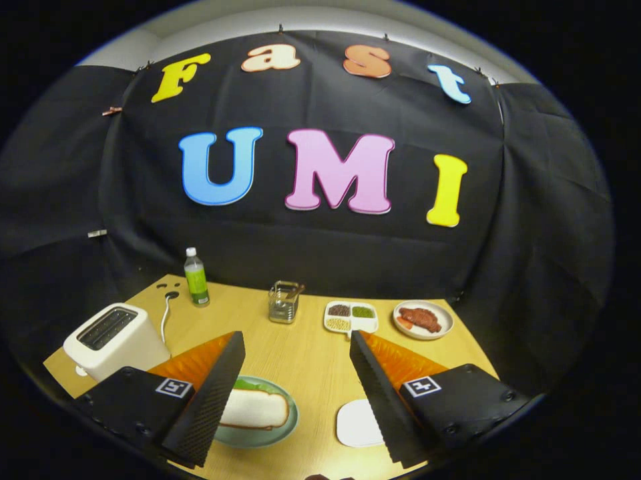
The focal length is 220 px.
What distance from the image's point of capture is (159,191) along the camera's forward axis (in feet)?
2.301

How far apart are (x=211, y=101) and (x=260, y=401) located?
1.057 metres

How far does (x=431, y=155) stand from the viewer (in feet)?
2.251

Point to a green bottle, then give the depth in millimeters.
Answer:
(195, 278), 581 millimeters

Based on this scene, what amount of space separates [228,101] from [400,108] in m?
0.635

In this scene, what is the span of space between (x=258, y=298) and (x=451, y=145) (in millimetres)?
995

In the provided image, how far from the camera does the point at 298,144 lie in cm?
67.2

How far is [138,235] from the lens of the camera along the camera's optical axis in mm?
756

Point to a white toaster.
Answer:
(114, 340)

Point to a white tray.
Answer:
(356, 423)

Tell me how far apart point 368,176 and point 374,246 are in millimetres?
283

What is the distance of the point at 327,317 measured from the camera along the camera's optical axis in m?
0.609

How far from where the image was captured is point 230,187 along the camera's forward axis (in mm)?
708

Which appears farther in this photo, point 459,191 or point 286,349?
point 459,191

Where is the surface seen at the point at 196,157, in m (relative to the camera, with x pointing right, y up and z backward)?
(-0.450, 0.363, -0.666)

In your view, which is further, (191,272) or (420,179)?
(420,179)

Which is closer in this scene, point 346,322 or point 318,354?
point 318,354

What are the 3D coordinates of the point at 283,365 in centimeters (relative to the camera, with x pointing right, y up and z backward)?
(-7.8, -32.6, -41.3)

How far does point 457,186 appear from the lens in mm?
720

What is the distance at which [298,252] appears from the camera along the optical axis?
2.552 feet

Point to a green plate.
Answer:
[276, 433]
